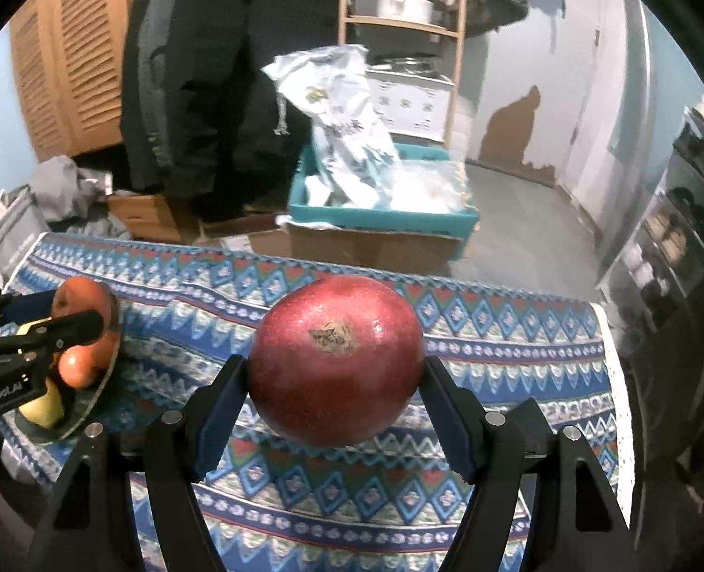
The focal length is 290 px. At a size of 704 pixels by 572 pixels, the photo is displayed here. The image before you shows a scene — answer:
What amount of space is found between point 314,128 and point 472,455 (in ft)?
1.779

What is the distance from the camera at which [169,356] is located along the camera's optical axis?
0.254 metres

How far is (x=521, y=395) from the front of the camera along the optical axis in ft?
0.907

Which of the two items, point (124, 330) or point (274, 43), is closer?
point (124, 330)

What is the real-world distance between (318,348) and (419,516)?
22.9 cm

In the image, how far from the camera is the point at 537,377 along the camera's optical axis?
0.287 metres

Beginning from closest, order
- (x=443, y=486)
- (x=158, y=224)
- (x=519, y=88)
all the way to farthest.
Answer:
(x=443, y=486), (x=158, y=224), (x=519, y=88)

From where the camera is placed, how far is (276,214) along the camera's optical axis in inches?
31.11

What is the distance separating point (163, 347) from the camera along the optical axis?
0.843 feet

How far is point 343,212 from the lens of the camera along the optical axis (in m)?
0.485

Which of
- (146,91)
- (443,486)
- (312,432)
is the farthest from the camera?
(146,91)

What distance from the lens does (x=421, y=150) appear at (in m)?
0.654

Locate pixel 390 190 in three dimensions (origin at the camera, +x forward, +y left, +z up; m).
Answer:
(0.525, -0.074, 0.181)

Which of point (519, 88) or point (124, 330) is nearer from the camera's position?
point (124, 330)

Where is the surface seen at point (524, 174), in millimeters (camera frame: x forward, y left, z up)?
(1448, -1062, 672)

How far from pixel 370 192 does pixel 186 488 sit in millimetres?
550

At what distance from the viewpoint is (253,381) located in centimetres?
9.9

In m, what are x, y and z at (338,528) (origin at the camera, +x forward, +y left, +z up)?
(0.186, 0.007, -0.211)

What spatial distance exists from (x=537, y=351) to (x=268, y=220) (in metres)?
0.712

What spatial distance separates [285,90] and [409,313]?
1.582ft

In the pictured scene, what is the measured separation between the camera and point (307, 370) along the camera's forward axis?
0.089 meters

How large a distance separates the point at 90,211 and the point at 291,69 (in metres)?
0.854

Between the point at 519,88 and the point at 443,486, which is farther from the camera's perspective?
the point at 519,88
